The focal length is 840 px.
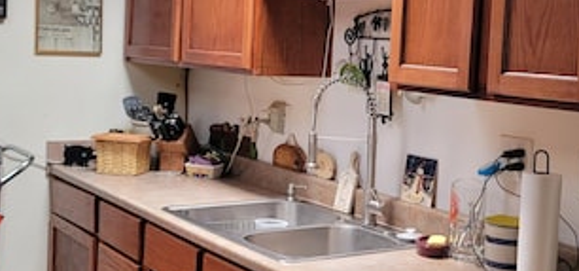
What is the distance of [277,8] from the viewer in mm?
2950

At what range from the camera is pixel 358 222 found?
110 inches

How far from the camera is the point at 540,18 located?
1.81m

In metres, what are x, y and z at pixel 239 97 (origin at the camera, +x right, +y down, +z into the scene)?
(-0.22, -0.17, 3.65)

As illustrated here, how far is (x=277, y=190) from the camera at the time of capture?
10.8 ft

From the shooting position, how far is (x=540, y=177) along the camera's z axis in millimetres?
1952

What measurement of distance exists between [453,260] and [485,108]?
44 centimetres

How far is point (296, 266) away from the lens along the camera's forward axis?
223cm

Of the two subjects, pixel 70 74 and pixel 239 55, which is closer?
pixel 239 55

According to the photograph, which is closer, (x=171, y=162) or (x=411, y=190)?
(x=411, y=190)

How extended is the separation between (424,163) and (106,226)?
1.31 m

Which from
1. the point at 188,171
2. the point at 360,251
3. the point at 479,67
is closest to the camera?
the point at 479,67

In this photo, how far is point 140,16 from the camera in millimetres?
3778

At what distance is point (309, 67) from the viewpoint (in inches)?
120

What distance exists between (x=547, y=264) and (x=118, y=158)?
213 cm

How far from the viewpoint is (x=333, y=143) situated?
3060 millimetres

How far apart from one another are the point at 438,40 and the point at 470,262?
2.08 ft

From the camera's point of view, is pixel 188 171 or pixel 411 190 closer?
pixel 411 190

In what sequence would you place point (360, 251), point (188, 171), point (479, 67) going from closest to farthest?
1. point (479, 67)
2. point (360, 251)
3. point (188, 171)

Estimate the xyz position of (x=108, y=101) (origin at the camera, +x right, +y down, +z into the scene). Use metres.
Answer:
(-0.83, -0.16, 3.93)

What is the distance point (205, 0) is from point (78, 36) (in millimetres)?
867

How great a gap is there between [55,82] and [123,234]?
1.01 metres

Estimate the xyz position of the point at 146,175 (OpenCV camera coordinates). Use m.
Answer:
(-0.60, 0.17, 3.61)
